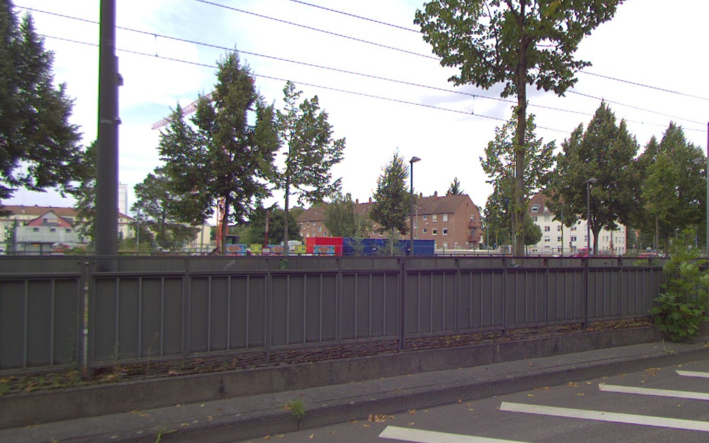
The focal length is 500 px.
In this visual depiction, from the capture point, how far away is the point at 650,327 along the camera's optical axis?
6.77 m

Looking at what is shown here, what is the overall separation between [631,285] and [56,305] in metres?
6.86

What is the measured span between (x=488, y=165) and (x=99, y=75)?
18.4 meters

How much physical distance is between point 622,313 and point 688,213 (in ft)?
141

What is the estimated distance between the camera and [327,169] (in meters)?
17.8

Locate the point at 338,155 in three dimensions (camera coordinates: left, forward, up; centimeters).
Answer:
(53, 1807, 223)

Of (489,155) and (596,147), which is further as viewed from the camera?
(596,147)

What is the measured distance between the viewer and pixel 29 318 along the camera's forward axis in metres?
4.03

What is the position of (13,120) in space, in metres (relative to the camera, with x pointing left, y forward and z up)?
(13.52, 21.99, 3.85)

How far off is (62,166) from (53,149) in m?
0.87

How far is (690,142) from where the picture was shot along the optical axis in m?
42.7

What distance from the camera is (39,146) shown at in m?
25.0

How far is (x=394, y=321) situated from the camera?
5.27 meters

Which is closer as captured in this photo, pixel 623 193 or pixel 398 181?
pixel 398 181

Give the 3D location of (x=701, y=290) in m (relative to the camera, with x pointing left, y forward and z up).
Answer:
(-5.05, 6.78, -0.96)

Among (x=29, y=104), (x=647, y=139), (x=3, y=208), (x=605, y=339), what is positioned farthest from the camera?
(x=647, y=139)

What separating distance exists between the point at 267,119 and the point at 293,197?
99.5 inches

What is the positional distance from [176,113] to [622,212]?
119ft

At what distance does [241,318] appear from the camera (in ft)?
15.2

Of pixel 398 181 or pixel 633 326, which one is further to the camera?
pixel 398 181

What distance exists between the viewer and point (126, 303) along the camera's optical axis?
4280 mm

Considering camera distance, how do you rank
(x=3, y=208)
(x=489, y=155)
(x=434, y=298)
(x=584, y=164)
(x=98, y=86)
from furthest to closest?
(x=584, y=164)
(x=3, y=208)
(x=489, y=155)
(x=434, y=298)
(x=98, y=86)

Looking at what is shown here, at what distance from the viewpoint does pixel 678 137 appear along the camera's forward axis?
4363cm
